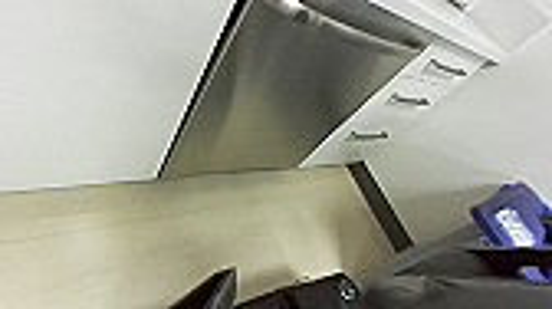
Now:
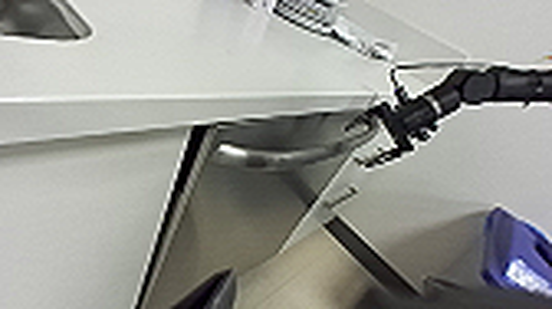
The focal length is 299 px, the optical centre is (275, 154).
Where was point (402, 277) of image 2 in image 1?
[404, 229]
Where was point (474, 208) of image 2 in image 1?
[499, 181]
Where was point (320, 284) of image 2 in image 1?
[326, 208]
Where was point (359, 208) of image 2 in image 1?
[386, 158]
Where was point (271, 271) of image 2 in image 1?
[287, 181]
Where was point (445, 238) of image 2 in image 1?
[458, 203]
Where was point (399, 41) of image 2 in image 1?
out of view
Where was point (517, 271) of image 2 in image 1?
[506, 216]
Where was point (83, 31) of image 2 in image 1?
out of view
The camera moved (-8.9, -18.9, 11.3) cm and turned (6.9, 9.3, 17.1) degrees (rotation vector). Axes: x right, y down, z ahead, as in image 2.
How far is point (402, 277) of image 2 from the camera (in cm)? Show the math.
Same point in image 1: (404, 229)
Lens distortion: small
Corrected for the turn = (404, 229) rotated by (-6.9, -9.3, -17.1) degrees = (374, 229)
Parallax in y = 229 - 277 = -48 px
Pixels from centre = 229 - 154 = 75 px
Depth = (focal length * move down - pixels from centre * move ahead) / parallax = (299 * (-18.9) - 75 * 11.3) / (-48) = (-5651.1 - 847.5) / (-48) = -6498.6 / (-48) = 135.4 cm
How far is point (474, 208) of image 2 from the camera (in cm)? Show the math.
Same point in image 1: (499, 181)
Lens distortion: small
Corrected for the turn = (499, 181) rotated by (-6.9, -9.3, -17.1) degrees = (436, 158)
Parallax in y = 158 - 208 = -50 px
Pixels from centre = 158 - 154 = 4 px
Depth = (focal length * move down - pixels from centre * move ahead) / parallax = (299 * (-18.9) - 4 * 11.3) / (-50) = (-5651.1 - 45.2) / (-50) = -5696.3 / (-50) = 113.9 cm
